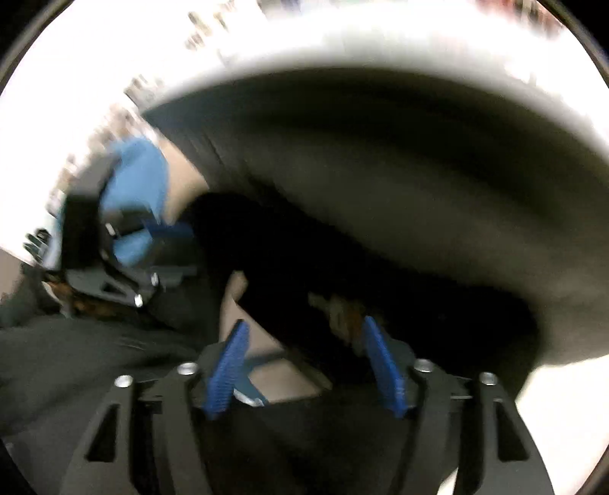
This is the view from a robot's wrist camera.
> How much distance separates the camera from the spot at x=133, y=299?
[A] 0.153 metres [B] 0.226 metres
[A]
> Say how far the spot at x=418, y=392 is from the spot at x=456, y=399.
0.017 metres
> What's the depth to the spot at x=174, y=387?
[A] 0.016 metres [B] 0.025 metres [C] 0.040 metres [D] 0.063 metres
[D]
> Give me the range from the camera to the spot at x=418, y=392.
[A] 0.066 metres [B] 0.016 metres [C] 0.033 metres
[A]
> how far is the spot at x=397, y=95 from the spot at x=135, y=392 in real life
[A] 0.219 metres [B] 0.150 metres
[B]
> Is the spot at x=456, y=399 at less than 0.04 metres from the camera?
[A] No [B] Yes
[A]
